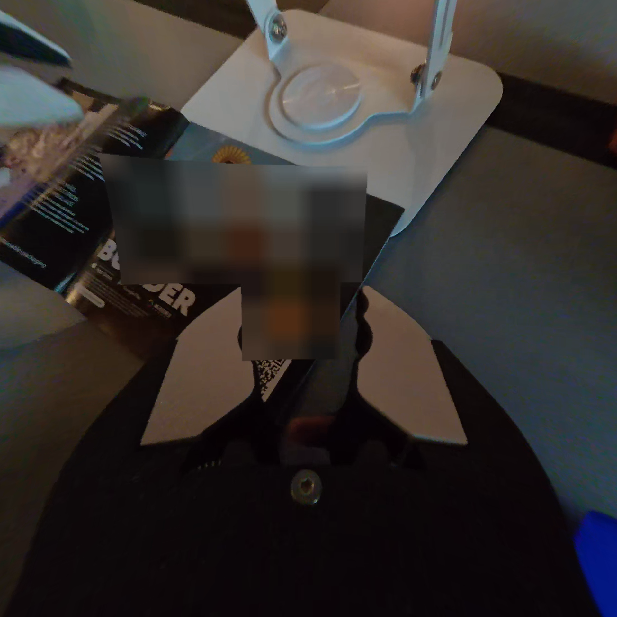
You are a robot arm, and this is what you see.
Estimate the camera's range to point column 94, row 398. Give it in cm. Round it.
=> Its depth is about 17 cm.
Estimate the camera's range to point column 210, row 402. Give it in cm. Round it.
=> Its depth is about 7 cm.
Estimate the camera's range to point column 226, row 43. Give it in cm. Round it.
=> Its depth is about 25 cm.
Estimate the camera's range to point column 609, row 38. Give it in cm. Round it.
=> Its depth is about 18 cm.
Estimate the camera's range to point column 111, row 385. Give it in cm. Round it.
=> Its depth is about 17 cm.
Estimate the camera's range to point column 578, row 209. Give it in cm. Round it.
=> Its depth is about 15 cm.
